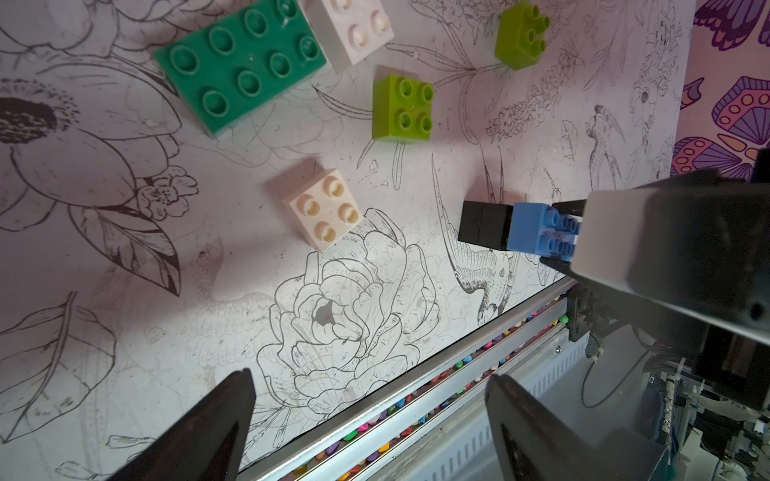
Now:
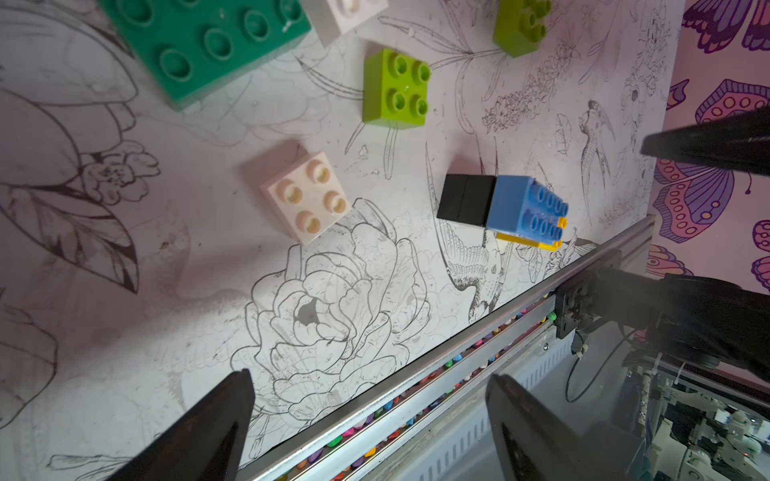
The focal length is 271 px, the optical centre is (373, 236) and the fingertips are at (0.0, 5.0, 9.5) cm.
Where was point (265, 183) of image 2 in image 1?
[286, 198]
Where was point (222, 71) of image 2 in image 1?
[251, 105]
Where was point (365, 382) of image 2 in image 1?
[378, 380]
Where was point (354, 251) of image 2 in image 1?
[366, 256]
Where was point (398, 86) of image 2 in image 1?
[404, 107]
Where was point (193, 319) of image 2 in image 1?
[225, 319]
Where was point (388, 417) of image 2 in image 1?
[400, 414]
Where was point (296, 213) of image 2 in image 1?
[314, 224]
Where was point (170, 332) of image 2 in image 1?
[206, 330]
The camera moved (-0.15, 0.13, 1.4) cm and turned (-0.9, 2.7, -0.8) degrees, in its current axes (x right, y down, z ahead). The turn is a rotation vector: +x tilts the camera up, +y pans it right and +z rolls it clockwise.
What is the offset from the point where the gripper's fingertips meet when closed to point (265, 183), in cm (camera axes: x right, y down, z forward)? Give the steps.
Match in image 1: (286, 198)
Lens distortion: small
With the camera's turn undone = (286, 198) rotated by (0.9, -2.7, 0.8) degrees = (272, 192)
Disparity in y = 192 - 183 = 9 px, too small to triangulate
Depth by eye ≈ 12.7 cm
Right of the camera ≈ -5.1 cm
Down from the camera ≈ -2.3 cm
From the fingertips = (right, down, depth) - fingertips = (-5.1, -2.3, 12.7) - (0.0, 5.0, 9.5) = (-5.1, -7.3, 3.2) cm
Between the fingers? no
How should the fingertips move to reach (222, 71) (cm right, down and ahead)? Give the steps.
Match in image 1: (251, 105)
Lens distortion: small
With the camera's turn undone = (251, 105) rotated by (0.9, -2.7, 0.8) degrees = (236, 95)
Disparity in y = 95 - 71 = 24 px
Pixels from centre = 95 - 236 = -141 px
Depth = (focal length * move down - pixels from centre * move ahead) / disparity = (271 * 0.13 - (-141) * 1.4) / 24 = (35.23 - (-197.4)) / 24 = 232.63 / 24 = 9.7 cm
Right of the camera ≈ -5.4 cm
Down from the camera ≈ -5.5 cm
From the fingertips = (right, down, depth) - fingertips = (-5.4, -5.5, 9.7) - (0.0, 5.0, 9.5) = (-5.4, -10.5, 0.2) cm
Between the fingers? no
